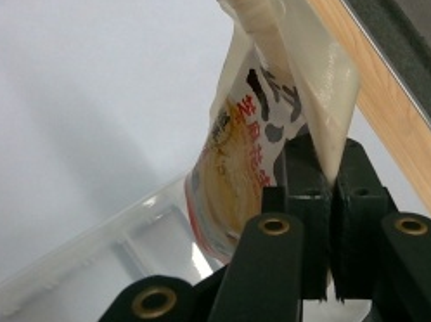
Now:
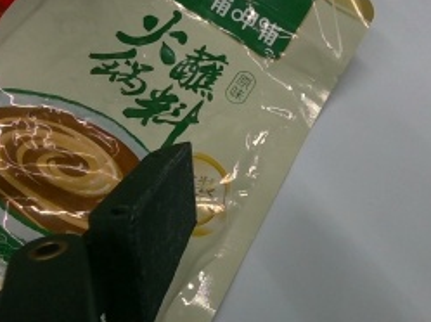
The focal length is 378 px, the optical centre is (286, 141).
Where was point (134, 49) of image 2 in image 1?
out of view
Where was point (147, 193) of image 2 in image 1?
on the gripper
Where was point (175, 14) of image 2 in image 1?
out of view
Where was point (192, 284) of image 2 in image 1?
out of view
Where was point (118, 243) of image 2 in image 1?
on the gripper
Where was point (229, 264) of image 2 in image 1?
out of view
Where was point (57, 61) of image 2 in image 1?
out of view
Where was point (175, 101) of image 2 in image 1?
out of view
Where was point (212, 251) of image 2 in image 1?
out of view
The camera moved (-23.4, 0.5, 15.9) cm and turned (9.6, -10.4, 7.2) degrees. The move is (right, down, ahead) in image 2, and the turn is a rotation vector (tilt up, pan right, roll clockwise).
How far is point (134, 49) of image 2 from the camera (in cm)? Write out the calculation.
In image 1: out of view, so can't triangulate
Depth by eye: about 14.7 cm
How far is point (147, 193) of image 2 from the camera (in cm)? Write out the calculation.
In image 1: it moves with the camera, so can't triangulate
Depth by eye: about 7.1 cm
